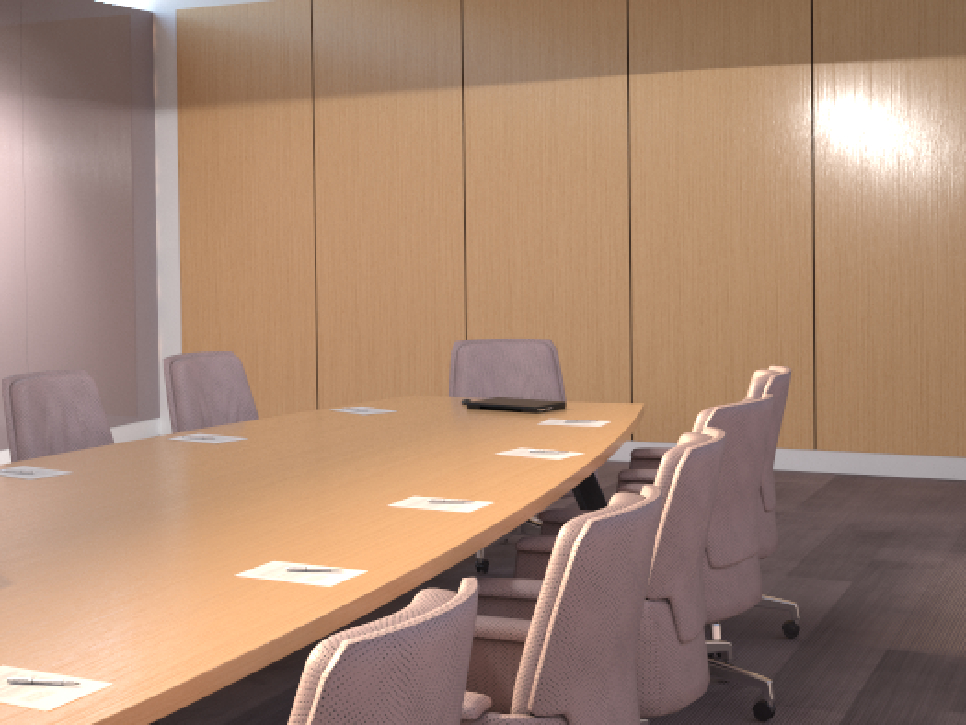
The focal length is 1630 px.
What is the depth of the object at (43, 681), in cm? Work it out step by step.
Edges: (7, 680), (80, 683)
True size: about 11.8 cm
Size in pixels = sqrt((80 - 7)^2 + (683 - 680)^2) = 73 px
Depth = focal length * true size / size in pixels = 1630 * 11.8 / 73 = 263.5 cm
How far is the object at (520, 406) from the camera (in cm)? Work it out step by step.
Edges: (462, 402), (565, 408)
True size: about 40.9 cm
Size in pixels = sqrt((565 - 462)^2 + (408 - 402)^2) = 103 px
Depth = focal length * true size / size in pixels = 1630 * 40.9 / 103 = 647.3 cm
